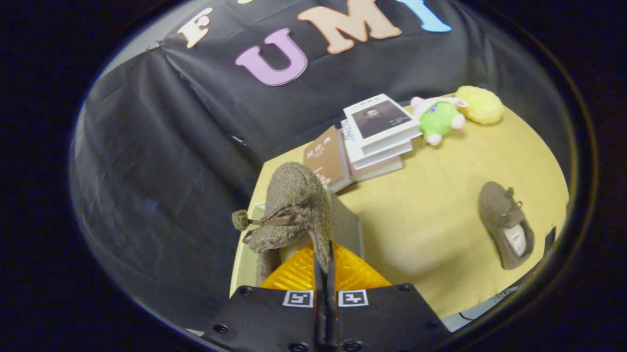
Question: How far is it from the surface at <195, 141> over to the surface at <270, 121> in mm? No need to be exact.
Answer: 413 mm

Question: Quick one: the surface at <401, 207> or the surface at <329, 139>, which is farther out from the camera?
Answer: the surface at <329, 139>

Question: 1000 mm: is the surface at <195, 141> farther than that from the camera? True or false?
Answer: false

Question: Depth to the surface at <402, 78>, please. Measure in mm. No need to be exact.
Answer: 565 mm

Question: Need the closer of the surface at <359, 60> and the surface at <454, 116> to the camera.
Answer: the surface at <454, 116>

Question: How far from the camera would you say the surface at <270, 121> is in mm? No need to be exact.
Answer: 834 mm

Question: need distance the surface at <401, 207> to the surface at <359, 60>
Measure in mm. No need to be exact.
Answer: 666 mm

